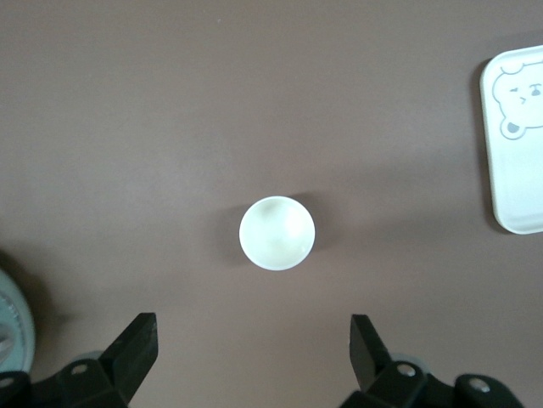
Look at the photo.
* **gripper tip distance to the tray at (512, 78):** 439 millimeters
